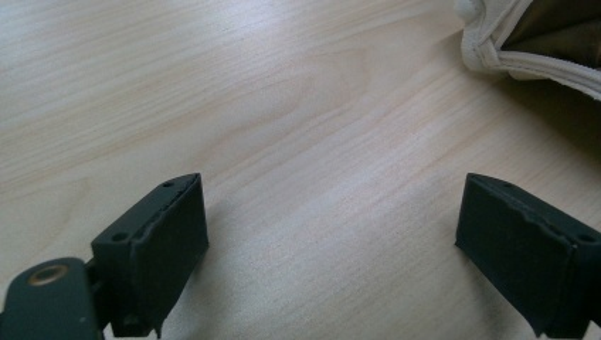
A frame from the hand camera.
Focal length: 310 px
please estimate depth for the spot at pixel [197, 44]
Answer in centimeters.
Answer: 15.5 centimeters
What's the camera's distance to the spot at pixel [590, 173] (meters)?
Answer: 0.120 meters
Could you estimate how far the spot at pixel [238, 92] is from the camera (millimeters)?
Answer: 140 millimeters
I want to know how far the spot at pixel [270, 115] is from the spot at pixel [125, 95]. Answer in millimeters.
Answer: 68 millimeters
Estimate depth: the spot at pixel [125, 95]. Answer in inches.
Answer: 5.5 inches
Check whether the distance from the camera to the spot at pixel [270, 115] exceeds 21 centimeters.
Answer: No
